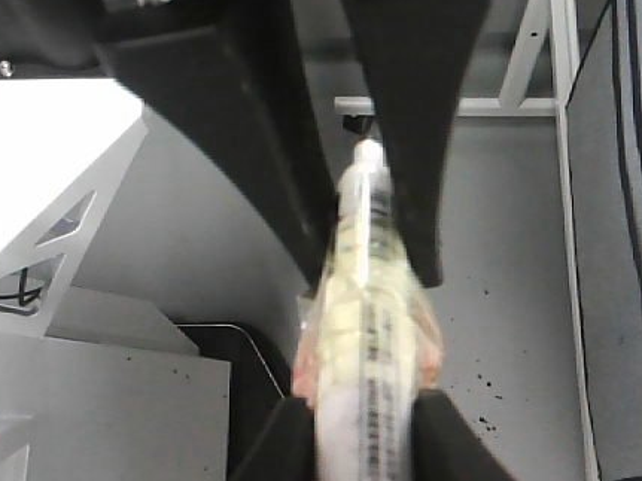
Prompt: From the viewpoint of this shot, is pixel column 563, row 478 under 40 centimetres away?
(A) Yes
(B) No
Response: B

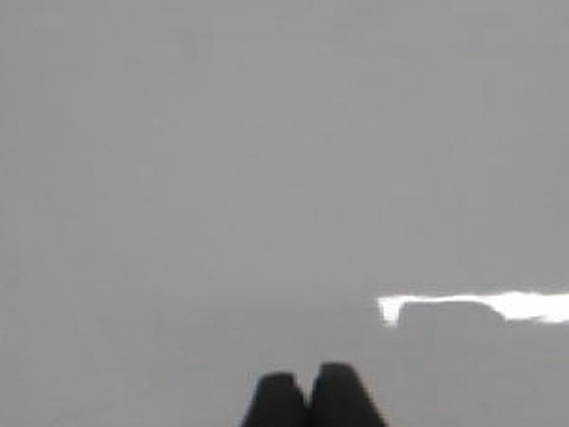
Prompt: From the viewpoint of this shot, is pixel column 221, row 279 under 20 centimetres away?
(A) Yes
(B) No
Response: B

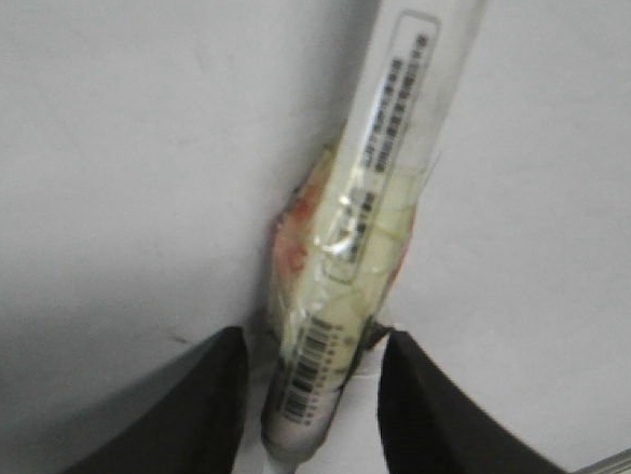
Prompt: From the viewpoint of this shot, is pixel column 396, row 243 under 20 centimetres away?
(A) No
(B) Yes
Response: B

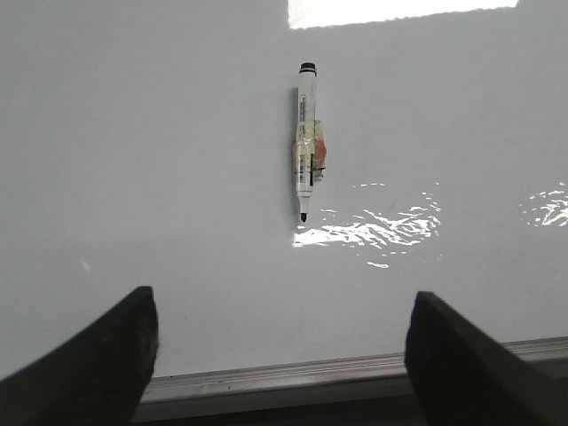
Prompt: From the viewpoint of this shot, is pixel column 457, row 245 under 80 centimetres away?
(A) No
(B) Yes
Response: B

